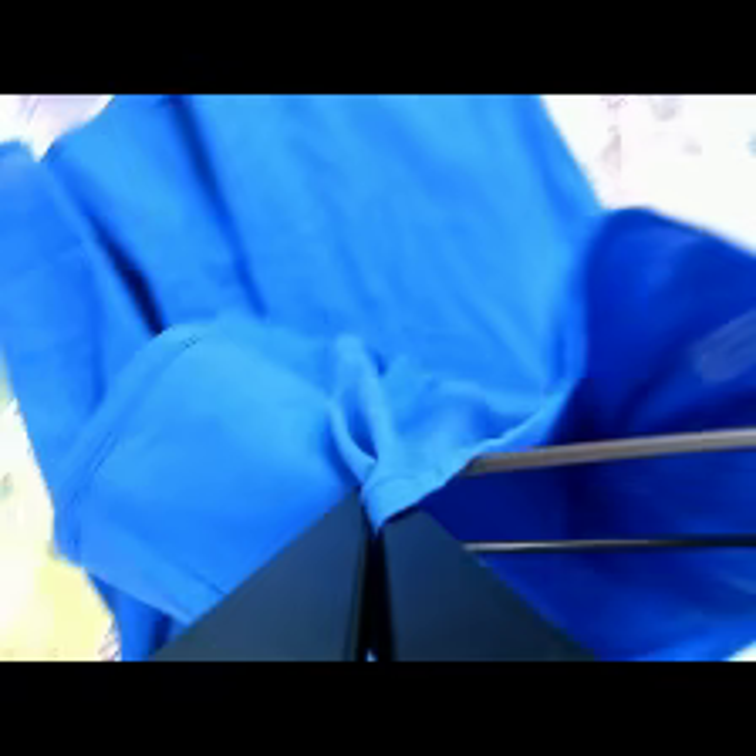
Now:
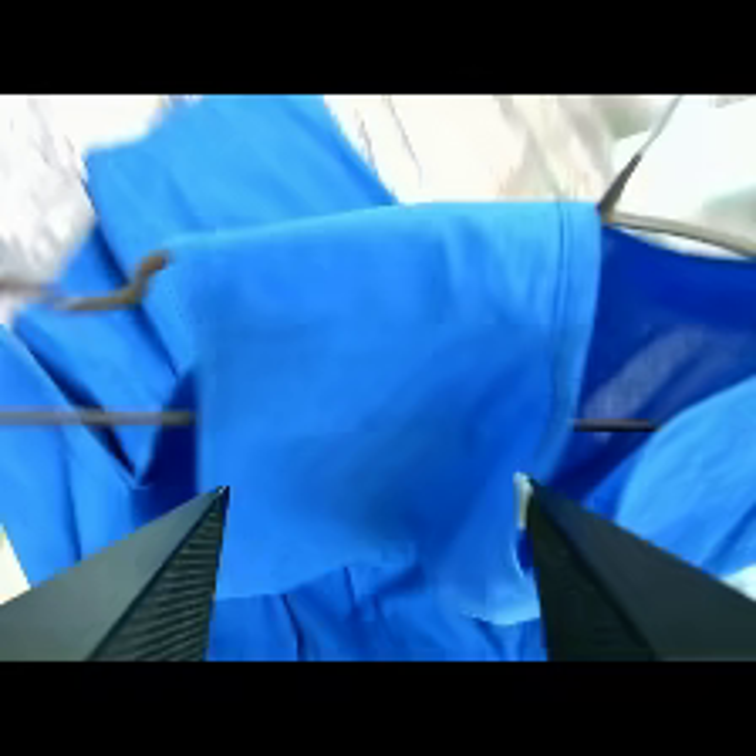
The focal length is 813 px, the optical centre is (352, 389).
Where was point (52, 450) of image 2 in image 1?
[77, 322]
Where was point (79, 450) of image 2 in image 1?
[109, 326]
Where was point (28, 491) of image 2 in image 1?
[45, 367]
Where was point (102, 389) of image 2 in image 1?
[143, 254]
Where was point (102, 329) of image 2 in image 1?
[149, 178]
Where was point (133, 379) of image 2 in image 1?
[180, 246]
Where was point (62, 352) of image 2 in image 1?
[98, 202]
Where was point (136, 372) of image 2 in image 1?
[185, 238]
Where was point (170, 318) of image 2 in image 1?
[232, 177]
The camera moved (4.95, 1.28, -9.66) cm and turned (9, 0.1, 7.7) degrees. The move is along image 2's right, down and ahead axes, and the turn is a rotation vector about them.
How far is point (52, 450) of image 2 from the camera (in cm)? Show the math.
In image 1: (77, 322)
Lens distortion: small
Without the rotation = (77, 322) rotated by (-9, -0.1, -7.7) degrees = (77, 487)
Parallax in y = 487 - 450 = 37 px
Pixels from centre = 487 - 389 = 98 px
Depth = (focal length * move down - pixels from centre * move ahead) / parallax = (813 * 1.28 - 98 * (-9.66)) / 37 = (1040.64 - (-946.68)) / 37 = 1987.32 / 37 = 53.7 cm
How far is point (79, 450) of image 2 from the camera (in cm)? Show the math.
In image 1: (109, 326)
Lens distortion: small
Without the rotation = (109, 326) rotated by (-9, -0.1, -7.7) degrees = (109, 487)
Parallax in y = 487 - 450 = 37 px
Pixels from centre = 487 - 389 = 98 px
Depth = (focal length * move down - pixels from centre * move ahead) / parallax = (813 * 1.28 - 98 * (-9.66)) / 37 = (1040.64 - (-946.68)) / 37 = 1987.32 / 37 = 53.7 cm
